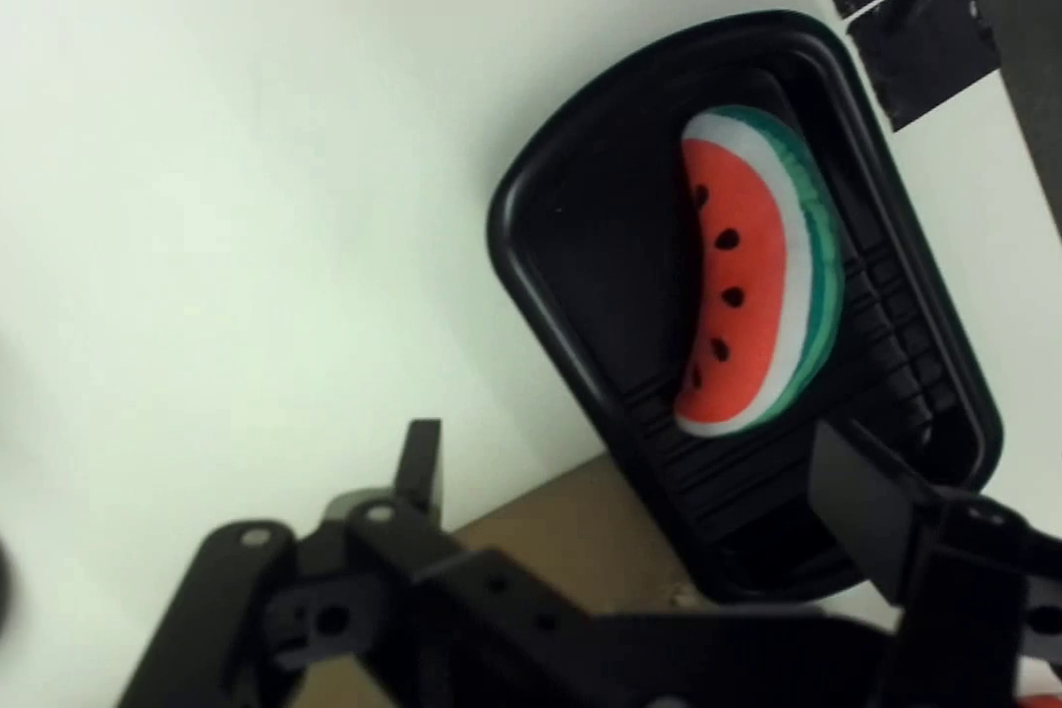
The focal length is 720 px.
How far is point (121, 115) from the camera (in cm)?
27.5
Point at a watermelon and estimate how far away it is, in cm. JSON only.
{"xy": [758, 285], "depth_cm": 27.6}
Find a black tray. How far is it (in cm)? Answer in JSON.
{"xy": [612, 245], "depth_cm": 30.1}
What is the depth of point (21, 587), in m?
0.334
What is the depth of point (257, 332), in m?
0.306
